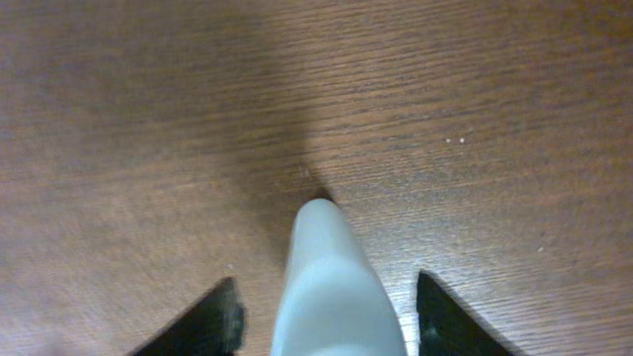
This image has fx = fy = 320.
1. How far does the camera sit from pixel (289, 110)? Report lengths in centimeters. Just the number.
15
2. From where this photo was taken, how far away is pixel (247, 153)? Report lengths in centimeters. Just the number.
16
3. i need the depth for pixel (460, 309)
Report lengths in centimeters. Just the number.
7
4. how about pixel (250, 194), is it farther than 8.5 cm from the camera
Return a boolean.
true
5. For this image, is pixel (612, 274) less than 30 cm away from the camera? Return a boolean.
true
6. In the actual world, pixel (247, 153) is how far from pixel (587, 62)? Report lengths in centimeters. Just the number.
17
